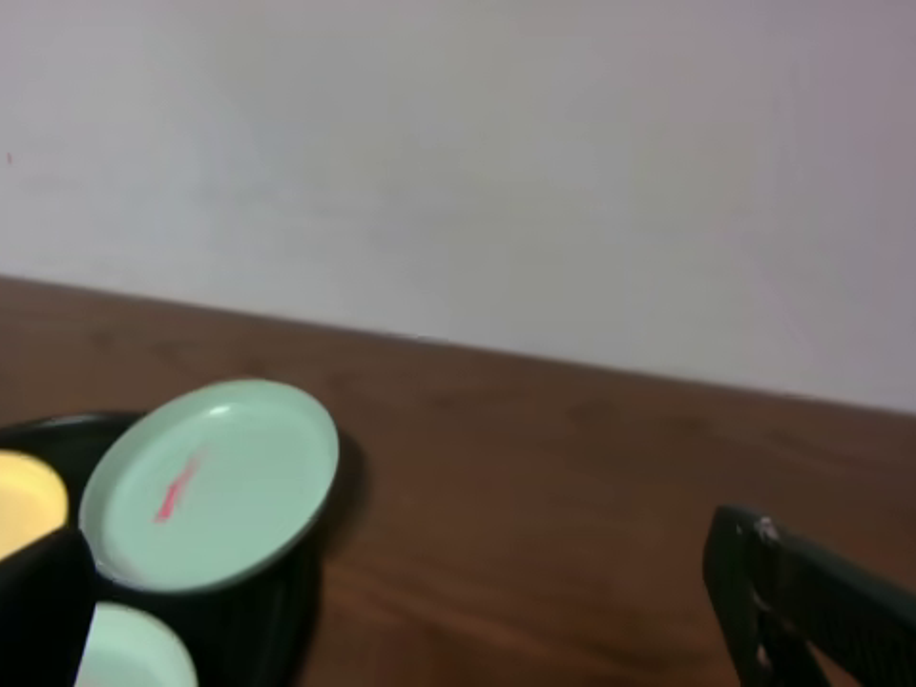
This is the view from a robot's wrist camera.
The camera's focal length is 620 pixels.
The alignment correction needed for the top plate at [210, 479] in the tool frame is 13 cm to the left and 21 cm down.
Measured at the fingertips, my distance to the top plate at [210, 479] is 39 cm.
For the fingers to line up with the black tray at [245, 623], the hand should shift 8 cm to the left.
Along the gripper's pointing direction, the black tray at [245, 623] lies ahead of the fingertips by 19 cm.
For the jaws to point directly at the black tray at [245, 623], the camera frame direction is down.
